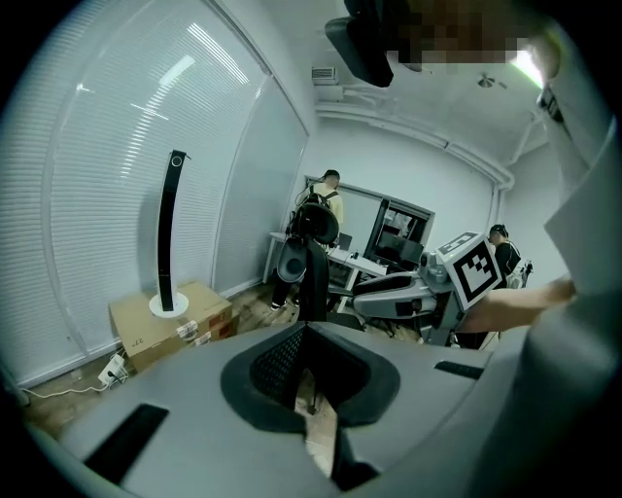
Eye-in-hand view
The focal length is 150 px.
[request] Which is nearer to us in this shot, point (221, 228) or point (381, 204)?
[reply] point (221, 228)
[request] Guess how far point (180, 291) is from the lens. Give it in meters.
[reply] 0.8
[request] How far away does point (194, 151) sit from the point where this was shot? Give it in meters.
[reply] 0.7
[request] Tell me how far into the scene point (394, 198) sits, measured from the camera. Give it in meters.
[reply] 2.1
